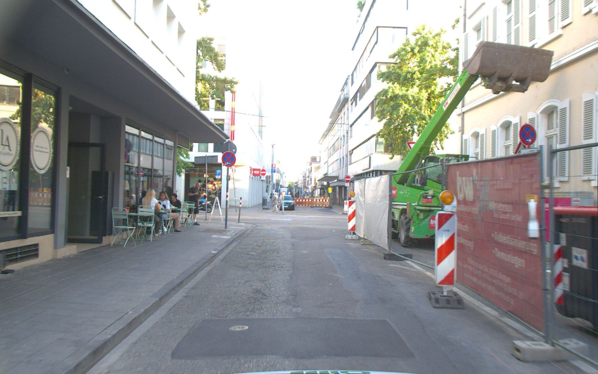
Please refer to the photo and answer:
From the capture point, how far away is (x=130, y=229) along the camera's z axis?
47.7ft

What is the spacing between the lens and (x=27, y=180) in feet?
27.9

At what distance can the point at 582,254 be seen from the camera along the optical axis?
234 inches

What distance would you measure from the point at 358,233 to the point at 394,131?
24505mm

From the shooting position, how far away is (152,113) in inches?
580

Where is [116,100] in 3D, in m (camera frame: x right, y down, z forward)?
(-4.70, -1.99, 12.65)

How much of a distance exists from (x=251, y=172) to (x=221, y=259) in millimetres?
38975

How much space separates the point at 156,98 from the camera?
1218 centimetres

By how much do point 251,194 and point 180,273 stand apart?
46.4 meters

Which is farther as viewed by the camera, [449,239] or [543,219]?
[449,239]

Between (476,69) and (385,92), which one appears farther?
(385,92)

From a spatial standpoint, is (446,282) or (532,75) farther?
(532,75)

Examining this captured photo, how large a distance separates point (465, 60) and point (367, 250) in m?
5.50

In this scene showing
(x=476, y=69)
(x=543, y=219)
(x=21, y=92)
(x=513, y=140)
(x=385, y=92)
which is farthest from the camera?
(x=385, y=92)

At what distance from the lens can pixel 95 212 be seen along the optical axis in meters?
12.5

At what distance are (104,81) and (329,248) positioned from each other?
7.04 metres

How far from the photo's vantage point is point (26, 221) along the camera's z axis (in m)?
8.45

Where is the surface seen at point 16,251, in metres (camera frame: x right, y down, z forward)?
(-4.67, 1.04, 8.17)

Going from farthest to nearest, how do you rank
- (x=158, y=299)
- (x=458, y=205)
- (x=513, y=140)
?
1. (x=513, y=140)
2. (x=458, y=205)
3. (x=158, y=299)

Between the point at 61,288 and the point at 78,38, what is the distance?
3538 mm

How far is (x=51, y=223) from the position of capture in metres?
9.31

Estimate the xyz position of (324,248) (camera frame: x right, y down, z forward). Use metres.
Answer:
(0.57, 1.70, 13.93)

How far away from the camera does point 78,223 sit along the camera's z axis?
40.6ft
